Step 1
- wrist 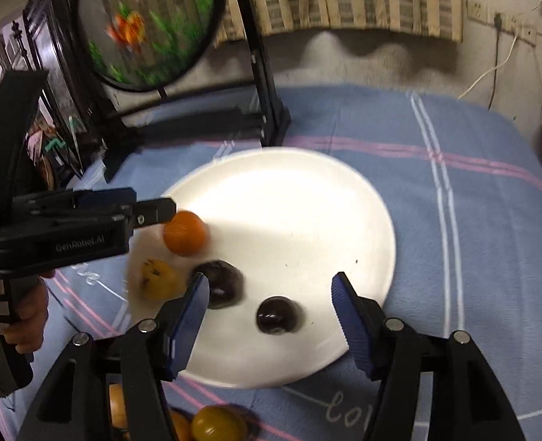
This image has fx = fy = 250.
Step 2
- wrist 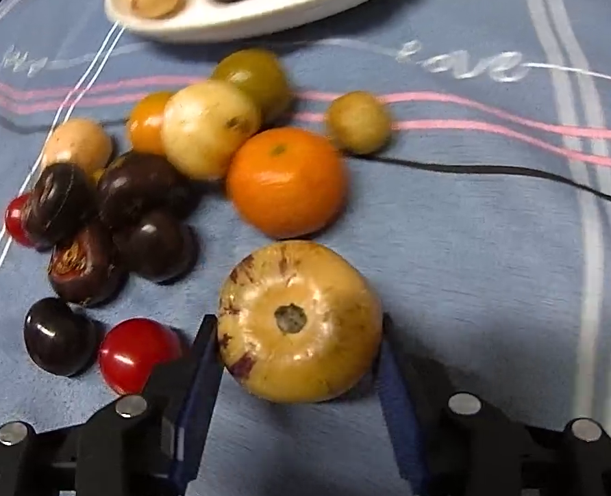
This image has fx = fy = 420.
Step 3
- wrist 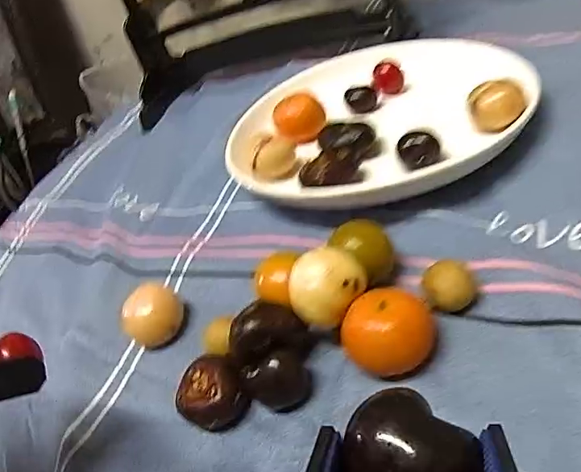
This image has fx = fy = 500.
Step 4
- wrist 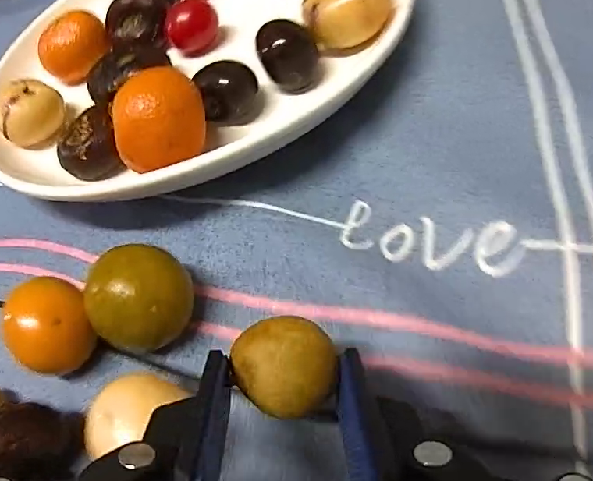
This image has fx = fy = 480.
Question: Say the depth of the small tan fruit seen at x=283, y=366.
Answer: 11.7cm

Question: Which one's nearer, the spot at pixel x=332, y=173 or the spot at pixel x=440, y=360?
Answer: the spot at pixel x=440, y=360

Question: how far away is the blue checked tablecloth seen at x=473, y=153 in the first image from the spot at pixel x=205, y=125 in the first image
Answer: 40.1cm

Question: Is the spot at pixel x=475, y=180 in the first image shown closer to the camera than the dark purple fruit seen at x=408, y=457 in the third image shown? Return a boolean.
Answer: false

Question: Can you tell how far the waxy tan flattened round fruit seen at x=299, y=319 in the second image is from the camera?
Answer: 10.4cm

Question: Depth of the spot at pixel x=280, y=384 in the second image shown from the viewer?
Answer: 10.3cm

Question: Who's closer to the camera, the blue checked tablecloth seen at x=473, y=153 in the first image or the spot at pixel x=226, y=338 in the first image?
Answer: the spot at pixel x=226, y=338 in the first image

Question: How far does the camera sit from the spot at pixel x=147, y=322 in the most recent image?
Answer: 14.9cm

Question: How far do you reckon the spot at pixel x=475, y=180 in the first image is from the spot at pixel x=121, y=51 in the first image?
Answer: 53.2cm

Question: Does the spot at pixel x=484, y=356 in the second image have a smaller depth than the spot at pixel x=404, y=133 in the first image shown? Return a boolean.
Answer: true

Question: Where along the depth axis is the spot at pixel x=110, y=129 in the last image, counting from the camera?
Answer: 19.7cm

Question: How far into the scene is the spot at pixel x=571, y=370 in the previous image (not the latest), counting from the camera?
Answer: 18.8cm

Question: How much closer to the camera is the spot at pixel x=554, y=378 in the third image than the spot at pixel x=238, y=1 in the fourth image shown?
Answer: 8.7cm

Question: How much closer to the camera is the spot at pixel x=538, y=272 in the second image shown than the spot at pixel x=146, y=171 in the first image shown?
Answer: 24.6cm

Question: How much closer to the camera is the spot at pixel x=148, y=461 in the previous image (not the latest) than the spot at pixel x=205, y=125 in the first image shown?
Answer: 11.3cm

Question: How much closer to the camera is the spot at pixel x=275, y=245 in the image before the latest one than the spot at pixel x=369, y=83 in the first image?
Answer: 43.7cm

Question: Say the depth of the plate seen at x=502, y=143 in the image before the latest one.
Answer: 29.2cm

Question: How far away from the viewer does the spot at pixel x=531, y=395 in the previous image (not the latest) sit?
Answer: 19.0cm

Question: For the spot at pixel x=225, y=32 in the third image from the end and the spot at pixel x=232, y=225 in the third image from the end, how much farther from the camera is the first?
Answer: 2.8cm

